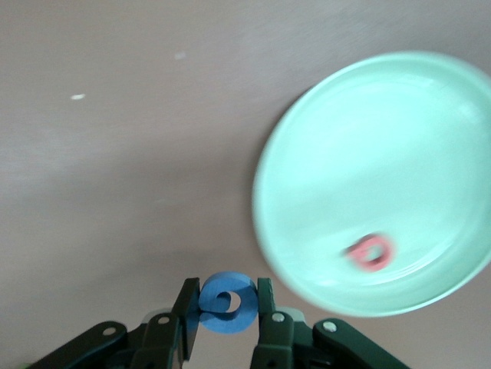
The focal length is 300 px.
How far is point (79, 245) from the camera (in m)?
0.244
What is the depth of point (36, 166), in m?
0.228
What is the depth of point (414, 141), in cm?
22.9
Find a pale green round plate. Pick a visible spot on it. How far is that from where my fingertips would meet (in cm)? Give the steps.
Where the fingertips would meet: pixel (227, 294), depth ≈ 16.4 cm
Pale green round plate: pixel (379, 154), depth ≈ 23.1 cm
Ahead = object depth - fingertip depth = 23.1 - 16.4 = 6.7 cm
Right of the fingertips ≈ 11.4 cm
Down from the fingertips ≈ -8.4 cm
Total distance = √(ahead² + right² + down²) = √(6.7² + 11.4² + (-8.4)²) = 15.7 cm
